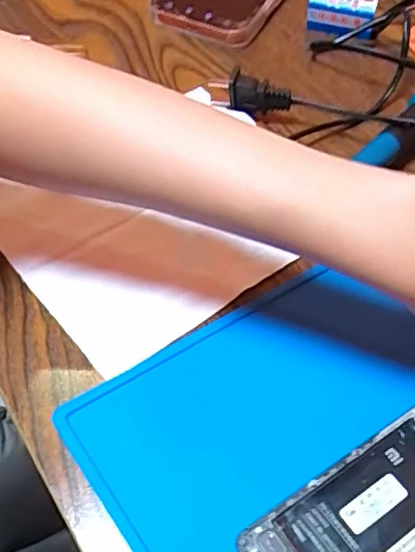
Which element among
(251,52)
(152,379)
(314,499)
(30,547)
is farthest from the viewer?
(30,547)

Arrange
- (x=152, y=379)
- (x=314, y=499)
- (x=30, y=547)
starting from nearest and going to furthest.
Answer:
(x=314, y=499) → (x=152, y=379) → (x=30, y=547)

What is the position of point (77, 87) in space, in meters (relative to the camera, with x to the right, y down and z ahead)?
(-0.050, -0.072, 0.263)

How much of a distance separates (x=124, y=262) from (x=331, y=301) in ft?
0.372

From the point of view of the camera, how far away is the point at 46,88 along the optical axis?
26.1 centimetres

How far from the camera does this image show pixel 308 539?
0.231 m

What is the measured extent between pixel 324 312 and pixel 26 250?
0.167 meters

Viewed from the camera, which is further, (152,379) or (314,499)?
(152,379)

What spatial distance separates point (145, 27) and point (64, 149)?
26.8 centimetres

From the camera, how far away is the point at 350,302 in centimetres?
31.6

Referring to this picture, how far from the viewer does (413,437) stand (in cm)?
25.6

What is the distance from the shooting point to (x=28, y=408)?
286mm

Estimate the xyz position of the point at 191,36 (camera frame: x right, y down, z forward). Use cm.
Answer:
(-0.8, -16.9, 47.3)

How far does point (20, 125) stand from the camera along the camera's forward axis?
0.258m

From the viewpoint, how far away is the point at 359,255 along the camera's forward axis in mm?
230

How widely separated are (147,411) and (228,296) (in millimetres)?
76

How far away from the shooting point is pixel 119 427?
0.279 metres

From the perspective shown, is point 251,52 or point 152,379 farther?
point 251,52

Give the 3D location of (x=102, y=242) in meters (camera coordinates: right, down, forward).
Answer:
(-0.057, -0.016, 0.347)

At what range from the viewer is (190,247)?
1.104ft

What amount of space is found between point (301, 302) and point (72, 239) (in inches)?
5.21

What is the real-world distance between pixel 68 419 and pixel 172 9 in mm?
328
